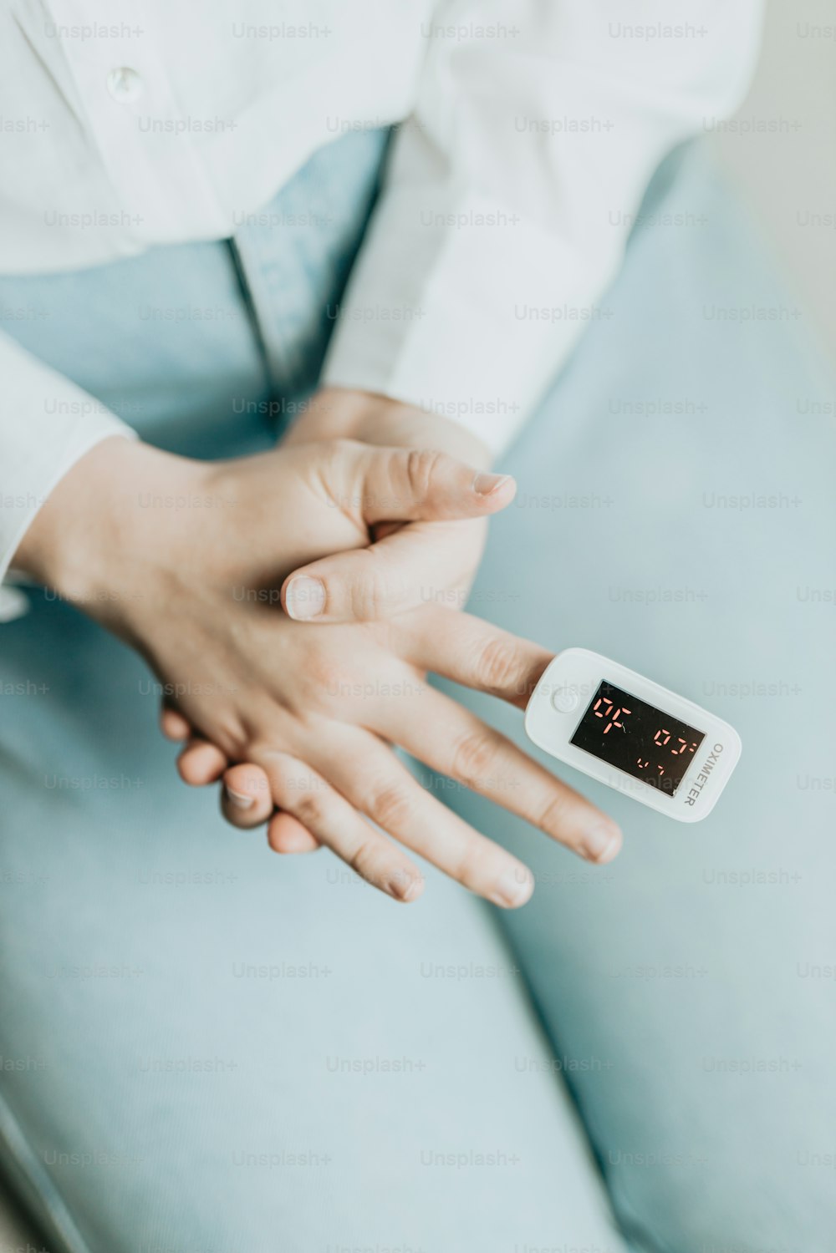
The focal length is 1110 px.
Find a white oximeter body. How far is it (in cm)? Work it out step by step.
Location: (630, 733)
Endpoints: (537, 683), (726, 783)
Size in the image = √((726 − 537)² + (783 − 683)²) = 214 px
Real size ≈ 5.4 cm
Distance = focal length × real size / size in the image = 1110 × 5.4 / 214 = 28.0 cm
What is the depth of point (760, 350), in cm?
36.1
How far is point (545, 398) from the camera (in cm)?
37.5
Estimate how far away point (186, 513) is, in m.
0.33
